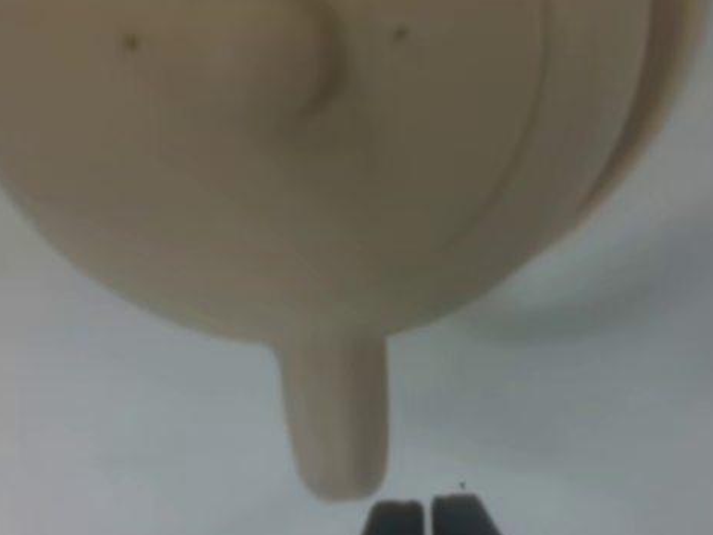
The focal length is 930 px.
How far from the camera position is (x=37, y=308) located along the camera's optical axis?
0.19 m

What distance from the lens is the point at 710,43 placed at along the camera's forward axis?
0.15m

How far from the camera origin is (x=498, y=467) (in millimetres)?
189

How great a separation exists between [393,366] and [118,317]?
0.183ft

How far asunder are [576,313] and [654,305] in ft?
0.05

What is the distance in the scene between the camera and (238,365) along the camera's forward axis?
0.19 m

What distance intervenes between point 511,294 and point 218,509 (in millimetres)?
81

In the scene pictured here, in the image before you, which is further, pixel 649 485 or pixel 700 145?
pixel 649 485

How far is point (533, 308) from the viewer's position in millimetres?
174

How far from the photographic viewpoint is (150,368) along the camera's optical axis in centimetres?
19.0

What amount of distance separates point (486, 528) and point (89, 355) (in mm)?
111

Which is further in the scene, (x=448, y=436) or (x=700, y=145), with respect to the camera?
(x=448, y=436)

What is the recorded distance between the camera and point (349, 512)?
198mm

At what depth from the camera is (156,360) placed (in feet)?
0.62

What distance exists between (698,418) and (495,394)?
0.131 ft

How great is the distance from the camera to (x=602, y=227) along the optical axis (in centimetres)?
16.7

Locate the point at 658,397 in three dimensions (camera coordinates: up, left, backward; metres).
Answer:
(-0.025, -0.059, -0.180)

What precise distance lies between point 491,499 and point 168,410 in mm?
70

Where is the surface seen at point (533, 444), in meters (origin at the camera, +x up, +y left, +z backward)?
(-0.036, -0.036, -0.186)

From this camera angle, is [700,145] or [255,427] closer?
[700,145]

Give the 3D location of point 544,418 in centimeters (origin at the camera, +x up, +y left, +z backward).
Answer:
(-3.0, -3.8, -18.4)
